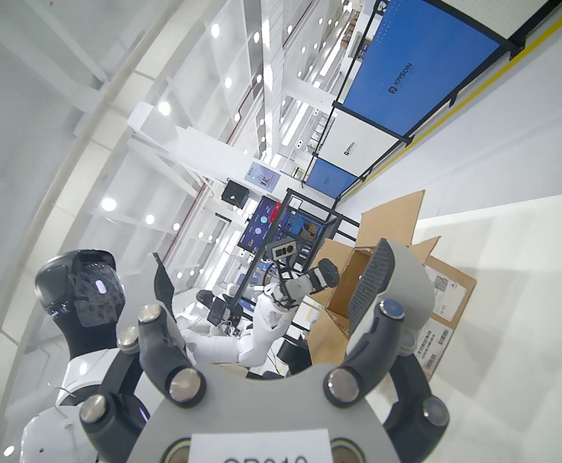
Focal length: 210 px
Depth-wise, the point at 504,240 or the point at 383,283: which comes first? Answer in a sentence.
Pretty sure it's the point at 383,283.
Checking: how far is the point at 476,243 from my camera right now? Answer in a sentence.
I'd estimate 43.8 cm.
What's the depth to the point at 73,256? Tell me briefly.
About 50.0 cm from the camera.
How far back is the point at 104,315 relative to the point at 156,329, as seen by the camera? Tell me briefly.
Looks like 43.4 cm.
